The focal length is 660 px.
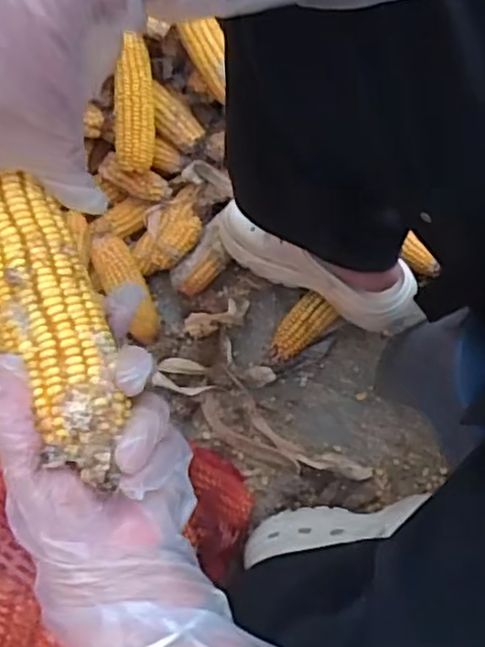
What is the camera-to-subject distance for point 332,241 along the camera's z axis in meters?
0.691

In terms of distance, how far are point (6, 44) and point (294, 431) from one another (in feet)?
2.157

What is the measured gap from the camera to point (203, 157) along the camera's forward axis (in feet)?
2.838

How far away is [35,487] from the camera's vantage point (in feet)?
1.098

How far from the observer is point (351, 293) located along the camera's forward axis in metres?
0.762

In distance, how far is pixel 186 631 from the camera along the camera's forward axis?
32.1 centimetres

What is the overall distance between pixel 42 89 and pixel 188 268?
0.555m

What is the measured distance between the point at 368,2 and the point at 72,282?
21.9 cm

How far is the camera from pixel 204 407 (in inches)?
34.77

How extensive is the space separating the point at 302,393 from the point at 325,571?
258 mm

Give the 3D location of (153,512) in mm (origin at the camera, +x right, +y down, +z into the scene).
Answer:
(-42, 92, 353)

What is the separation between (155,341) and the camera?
2.937ft

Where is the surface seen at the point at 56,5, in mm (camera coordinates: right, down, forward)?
(-81, -142, 290)

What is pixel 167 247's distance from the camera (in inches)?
33.65

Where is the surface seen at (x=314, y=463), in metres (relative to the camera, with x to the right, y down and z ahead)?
(0.096, 0.171, 0.858)

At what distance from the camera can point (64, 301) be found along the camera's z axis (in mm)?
352
